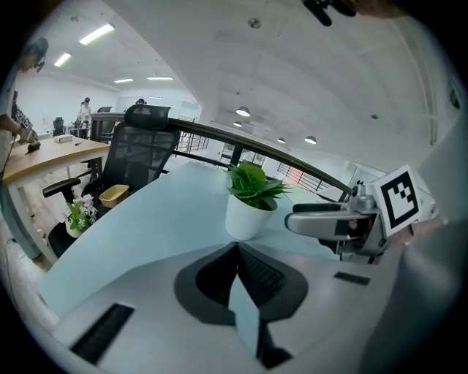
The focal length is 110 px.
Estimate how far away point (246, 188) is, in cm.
19.9
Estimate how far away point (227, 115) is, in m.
5.63
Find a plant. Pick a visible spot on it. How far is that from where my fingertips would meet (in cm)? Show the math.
Where the fingertips would meet: at (242, 237), depth ≈ 11.0 cm
Plant: at (251, 187), depth ≈ 19.6 cm
Ahead = object depth − fingertip depth = 19.6 − 11.0 = 8.6 cm
Right of the fingertips ≈ 2.1 cm
Down from the fingertips ≈ -5.3 cm
Total distance = √(ahead² + right² + down²) = √(8.6² + 2.1² + (-5.3)²) = 10.3 cm
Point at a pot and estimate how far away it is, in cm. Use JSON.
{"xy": [246, 220], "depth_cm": 20.0}
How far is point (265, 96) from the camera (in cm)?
358.5
